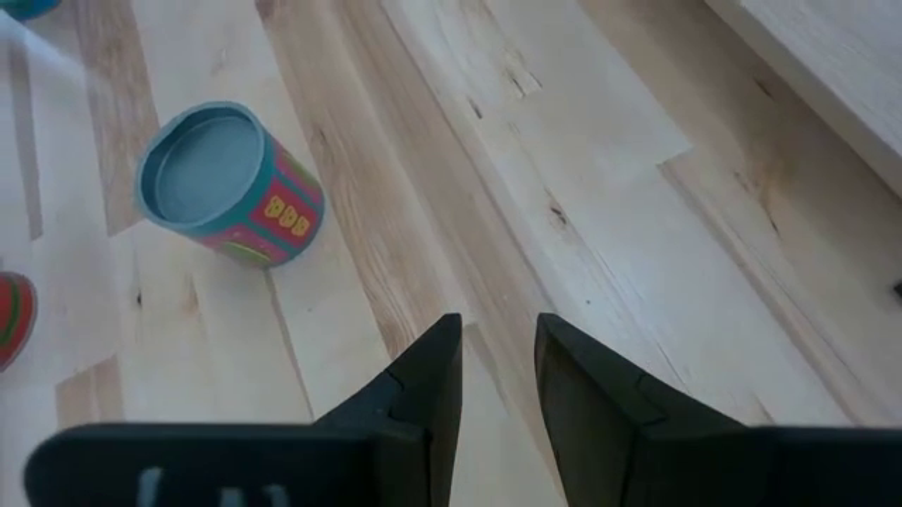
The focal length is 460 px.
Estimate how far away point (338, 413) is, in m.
0.064
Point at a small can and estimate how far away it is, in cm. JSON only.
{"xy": [227, 190], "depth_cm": 20.4}
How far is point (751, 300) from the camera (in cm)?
19.4
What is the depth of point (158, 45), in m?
0.324
